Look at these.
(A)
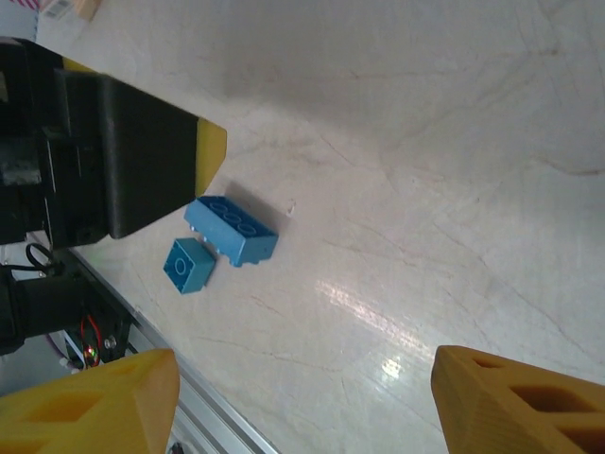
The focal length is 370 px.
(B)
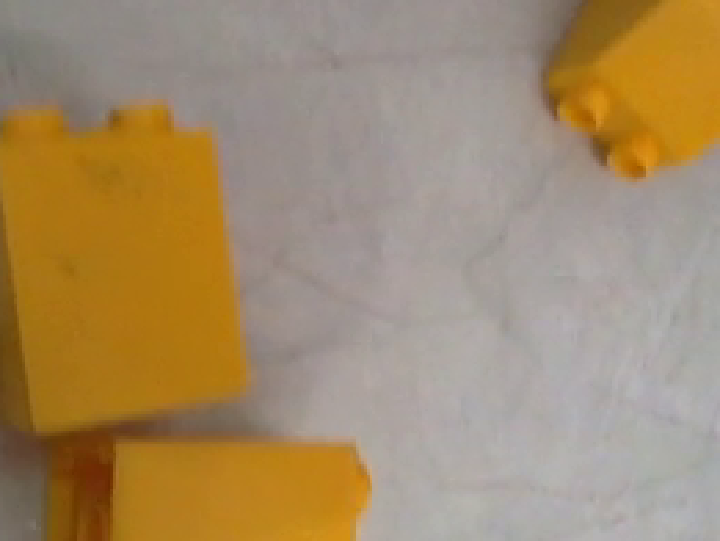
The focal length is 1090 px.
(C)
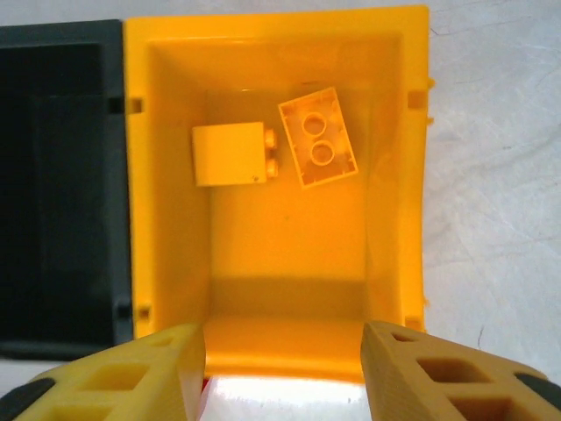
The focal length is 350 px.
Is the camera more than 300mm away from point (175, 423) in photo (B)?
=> no
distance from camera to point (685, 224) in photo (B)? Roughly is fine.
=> 250mm
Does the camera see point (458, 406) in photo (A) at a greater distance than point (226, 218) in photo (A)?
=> no
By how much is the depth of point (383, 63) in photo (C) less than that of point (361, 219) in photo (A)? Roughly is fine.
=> 62mm
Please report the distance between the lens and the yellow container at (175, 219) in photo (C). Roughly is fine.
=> 168mm
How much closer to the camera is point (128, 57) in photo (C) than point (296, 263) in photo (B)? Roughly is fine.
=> 57mm
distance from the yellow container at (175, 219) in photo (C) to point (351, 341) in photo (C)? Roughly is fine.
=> 117mm
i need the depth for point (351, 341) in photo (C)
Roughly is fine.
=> 193mm
